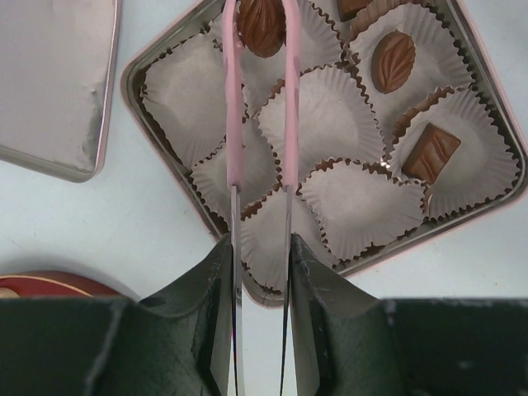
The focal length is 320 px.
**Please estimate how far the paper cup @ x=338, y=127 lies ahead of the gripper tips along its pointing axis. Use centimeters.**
9.1 centimeters

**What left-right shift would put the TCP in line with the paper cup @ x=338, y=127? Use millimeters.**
50 millimeters right

